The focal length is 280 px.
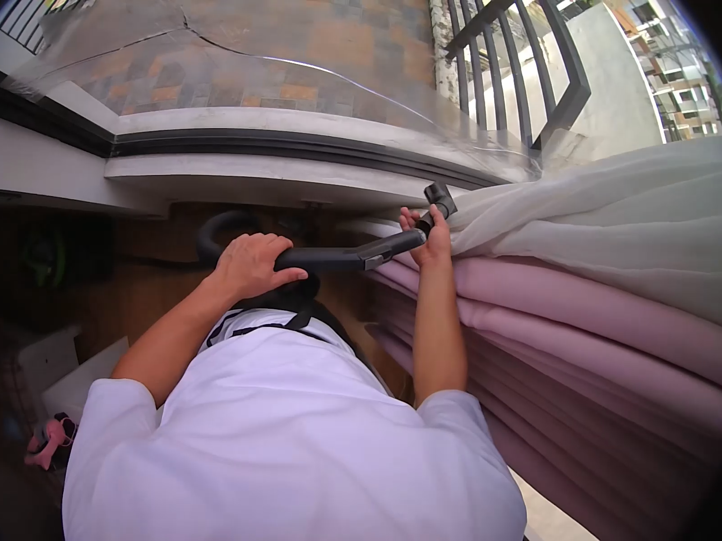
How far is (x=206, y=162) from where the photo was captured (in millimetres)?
606

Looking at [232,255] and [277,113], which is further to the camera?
[277,113]

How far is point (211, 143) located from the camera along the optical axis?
23.83 inches

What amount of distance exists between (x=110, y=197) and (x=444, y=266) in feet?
3.272

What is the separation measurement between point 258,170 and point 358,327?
35.93 inches

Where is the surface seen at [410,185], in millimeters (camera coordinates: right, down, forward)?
(143, -239, 754)

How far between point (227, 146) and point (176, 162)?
148 mm

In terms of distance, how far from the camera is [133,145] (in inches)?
20.96

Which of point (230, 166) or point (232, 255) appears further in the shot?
point (230, 166)

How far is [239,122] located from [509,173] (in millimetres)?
757

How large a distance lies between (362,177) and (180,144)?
1.688 ft

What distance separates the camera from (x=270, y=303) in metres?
0.501

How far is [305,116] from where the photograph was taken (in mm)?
664

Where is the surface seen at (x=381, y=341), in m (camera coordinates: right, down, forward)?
(0.102, 0.335, 1.286)

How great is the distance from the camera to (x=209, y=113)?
596 millimetres

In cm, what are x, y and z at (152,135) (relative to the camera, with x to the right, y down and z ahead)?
(-57.1, -38.5, 54.3)

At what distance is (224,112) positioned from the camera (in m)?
0.605

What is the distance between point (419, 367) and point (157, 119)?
0.896 meters

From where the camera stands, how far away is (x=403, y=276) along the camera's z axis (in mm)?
739

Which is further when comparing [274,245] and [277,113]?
[277,113]

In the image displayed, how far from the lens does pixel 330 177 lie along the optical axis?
0.705 meters
